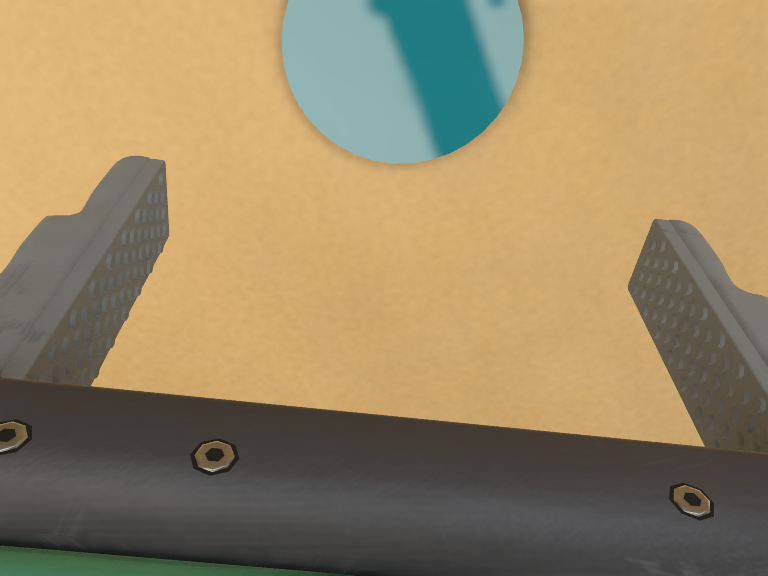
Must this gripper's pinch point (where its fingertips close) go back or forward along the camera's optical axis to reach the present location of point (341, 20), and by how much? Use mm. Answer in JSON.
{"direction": "forward", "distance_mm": 120}

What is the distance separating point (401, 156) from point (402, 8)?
6.4 cm

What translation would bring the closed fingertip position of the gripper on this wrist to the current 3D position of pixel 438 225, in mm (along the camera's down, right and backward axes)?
(-16, 21, -179)

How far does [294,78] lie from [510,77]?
91mm

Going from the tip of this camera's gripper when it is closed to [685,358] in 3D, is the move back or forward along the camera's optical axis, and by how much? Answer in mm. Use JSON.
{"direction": "back", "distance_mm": 24}

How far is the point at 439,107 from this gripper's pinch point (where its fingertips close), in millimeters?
155

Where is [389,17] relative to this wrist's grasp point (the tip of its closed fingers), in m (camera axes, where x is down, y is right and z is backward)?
(-0.095, -0.004, -0.119)

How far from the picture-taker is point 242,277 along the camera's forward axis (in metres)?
0.361

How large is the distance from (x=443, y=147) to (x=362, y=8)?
69mm

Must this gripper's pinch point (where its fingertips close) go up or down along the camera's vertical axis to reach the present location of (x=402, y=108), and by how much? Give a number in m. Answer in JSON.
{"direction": "up", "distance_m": 0.064}

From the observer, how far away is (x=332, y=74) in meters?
0.296

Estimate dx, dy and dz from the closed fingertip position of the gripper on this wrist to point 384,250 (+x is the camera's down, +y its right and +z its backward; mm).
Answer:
(-4, -6, -187)

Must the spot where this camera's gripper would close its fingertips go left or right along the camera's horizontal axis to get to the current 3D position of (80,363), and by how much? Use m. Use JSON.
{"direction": "left", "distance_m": 0.055}

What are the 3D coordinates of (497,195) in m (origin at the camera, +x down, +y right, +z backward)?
(-0.044, 0.054, -0.333)

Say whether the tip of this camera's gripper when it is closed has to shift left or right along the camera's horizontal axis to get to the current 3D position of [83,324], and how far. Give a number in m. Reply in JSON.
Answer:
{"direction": "left", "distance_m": 0.055}

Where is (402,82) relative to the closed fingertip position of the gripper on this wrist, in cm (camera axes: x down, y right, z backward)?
(-7.3, 0.2, -13.4)

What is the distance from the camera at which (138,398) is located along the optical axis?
0.077 meters

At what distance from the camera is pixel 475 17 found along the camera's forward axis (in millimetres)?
283

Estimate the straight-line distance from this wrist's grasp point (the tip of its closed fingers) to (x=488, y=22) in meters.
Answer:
0.156

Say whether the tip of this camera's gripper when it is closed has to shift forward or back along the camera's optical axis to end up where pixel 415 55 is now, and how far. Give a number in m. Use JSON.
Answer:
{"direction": "forward", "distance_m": 0.127}
